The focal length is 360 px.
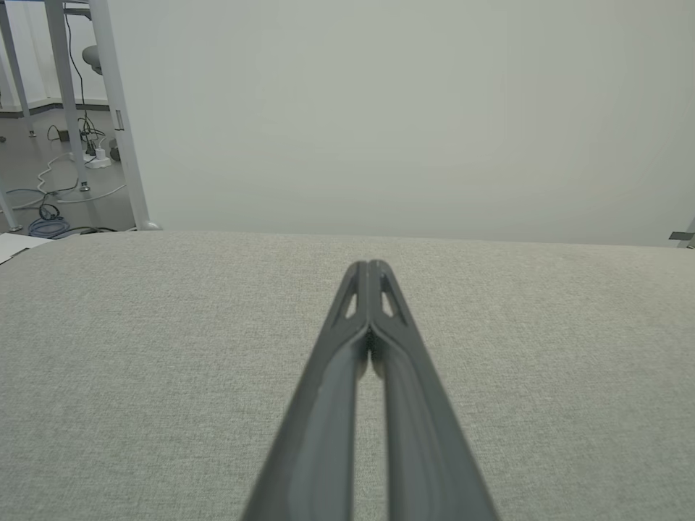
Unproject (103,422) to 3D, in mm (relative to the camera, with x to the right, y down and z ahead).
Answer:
(-157, 104, 227)

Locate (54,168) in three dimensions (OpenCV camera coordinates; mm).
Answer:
(-1424, -449, 1675)

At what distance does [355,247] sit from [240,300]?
0.553ft

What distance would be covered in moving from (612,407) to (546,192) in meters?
0.567

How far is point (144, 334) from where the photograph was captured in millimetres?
291

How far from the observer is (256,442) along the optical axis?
22.3 cm

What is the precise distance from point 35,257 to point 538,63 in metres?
0.791

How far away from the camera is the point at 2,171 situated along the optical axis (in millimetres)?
1622

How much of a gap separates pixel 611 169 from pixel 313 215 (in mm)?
617

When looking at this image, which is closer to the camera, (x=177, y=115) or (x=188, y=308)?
(x=188, y=308)

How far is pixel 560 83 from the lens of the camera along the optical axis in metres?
0.601

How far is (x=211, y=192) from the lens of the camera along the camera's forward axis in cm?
69.2

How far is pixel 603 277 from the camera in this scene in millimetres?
423

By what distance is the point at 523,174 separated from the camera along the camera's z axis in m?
0.694

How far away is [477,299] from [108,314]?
34.7cm

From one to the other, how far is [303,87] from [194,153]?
0.778 feet

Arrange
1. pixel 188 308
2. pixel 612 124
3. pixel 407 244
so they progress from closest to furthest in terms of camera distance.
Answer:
pixel 188 308 → pixel 407 244 → pixel 612 124

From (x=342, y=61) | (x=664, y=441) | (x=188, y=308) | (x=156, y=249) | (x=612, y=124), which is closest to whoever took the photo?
(x=664, y=441)

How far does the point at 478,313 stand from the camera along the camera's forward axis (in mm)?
338

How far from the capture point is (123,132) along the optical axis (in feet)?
2.039

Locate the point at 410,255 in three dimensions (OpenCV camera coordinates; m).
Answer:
(0.078, -0.007, 0.436)

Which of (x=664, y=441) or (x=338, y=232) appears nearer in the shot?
(x=664, y=441)
